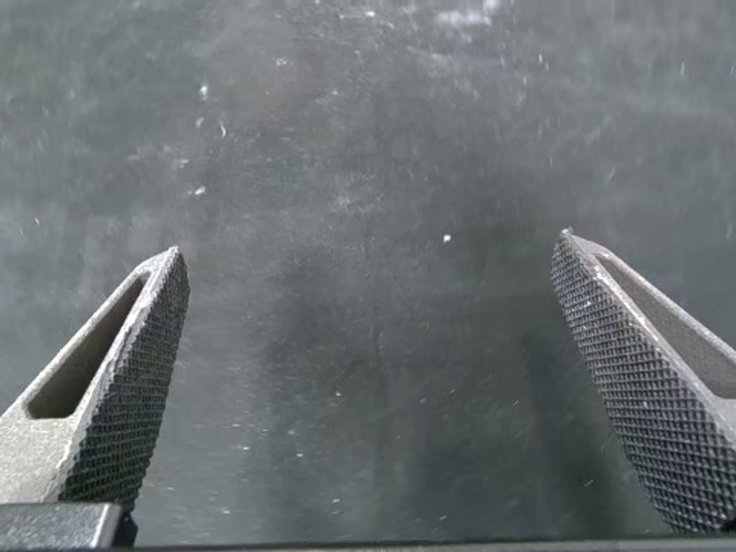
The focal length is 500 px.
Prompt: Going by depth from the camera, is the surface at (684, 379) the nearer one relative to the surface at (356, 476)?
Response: yep

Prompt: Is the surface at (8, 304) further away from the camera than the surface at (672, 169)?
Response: nope

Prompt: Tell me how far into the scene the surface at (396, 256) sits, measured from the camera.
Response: It's 21.4 centimetres away.

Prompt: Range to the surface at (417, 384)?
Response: It's roughly 19.5 centimetres from the lens.

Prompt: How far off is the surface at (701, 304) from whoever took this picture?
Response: 21.2 centimetres.

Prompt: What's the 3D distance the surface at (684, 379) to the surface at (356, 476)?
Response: Roughly 12.7 centimetres.

